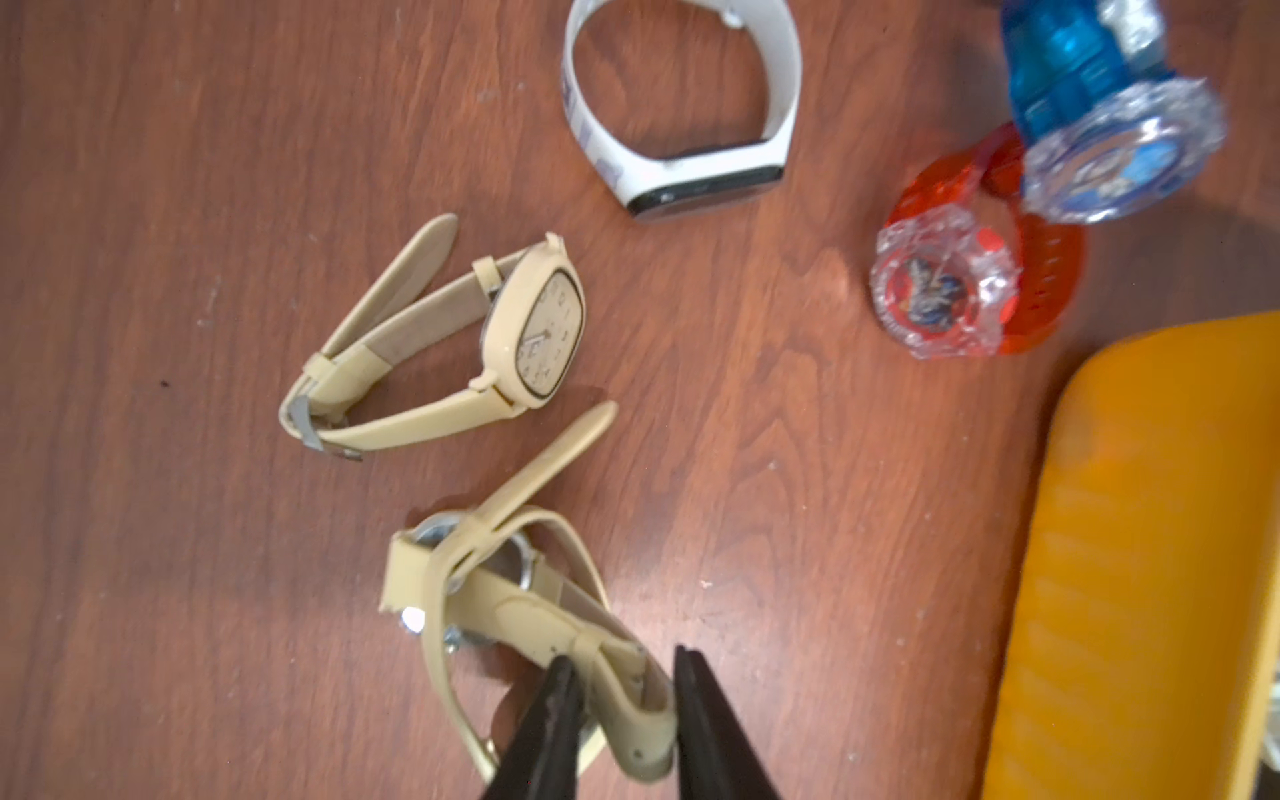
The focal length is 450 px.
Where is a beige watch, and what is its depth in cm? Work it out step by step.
Position in the image: (522, 293)
Edge pixels: (370, 288), (518, 415)
Size in the image = √((518 - 370)² + (415 - 288)²) = 195 px
Real size ≈ 4.6 cm
Distance from the camera = focal length · real size / size in the image = 450 · 4.6 / 195 = 10.6 cm
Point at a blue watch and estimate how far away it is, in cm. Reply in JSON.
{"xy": [1122, 129], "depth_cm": 11.0}
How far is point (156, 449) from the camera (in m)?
0.113
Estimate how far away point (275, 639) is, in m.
0.121
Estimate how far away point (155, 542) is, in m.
0.114
